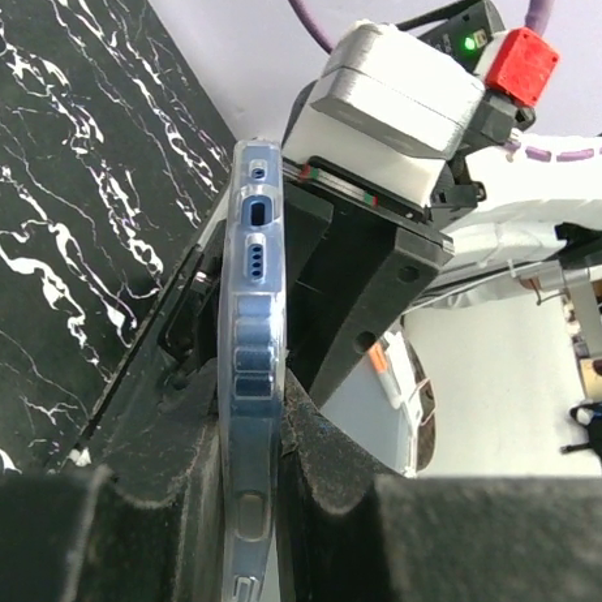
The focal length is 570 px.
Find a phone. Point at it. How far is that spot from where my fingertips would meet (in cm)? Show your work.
Where the fingertips would meet: pixel (249, 371), depth ≈ 14.9 cm
Phone: pixel (254, 275), depth ≈ 10.2 cm
Forward = object depth − fingertip depth = 10.2 − 14.9 = -4.7 cm
Right of the fingertips ≈ 0.2 cm
Down from the fingertips ≈ -2.3 cm
Straight-line distance = √(forward² + right² + down²) = √((-4.7)² + 0.2² + (-2.3)²) = 5.2 cm
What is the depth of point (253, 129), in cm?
74.1
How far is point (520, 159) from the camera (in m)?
0.37
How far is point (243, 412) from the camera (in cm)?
9.8
